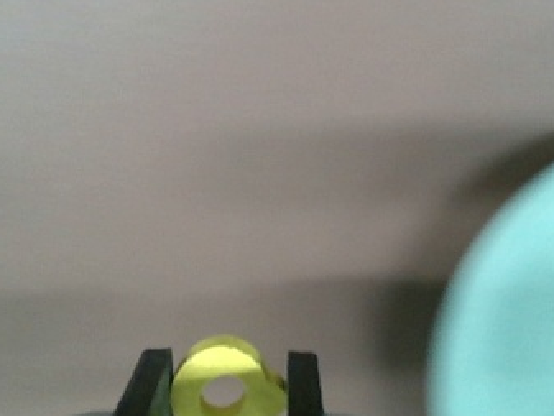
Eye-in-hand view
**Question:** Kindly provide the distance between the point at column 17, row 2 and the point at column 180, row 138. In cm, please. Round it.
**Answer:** 8 cm.

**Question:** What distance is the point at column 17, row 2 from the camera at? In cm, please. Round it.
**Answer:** 23 cm.

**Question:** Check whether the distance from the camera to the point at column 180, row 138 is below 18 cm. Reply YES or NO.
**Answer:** NO.

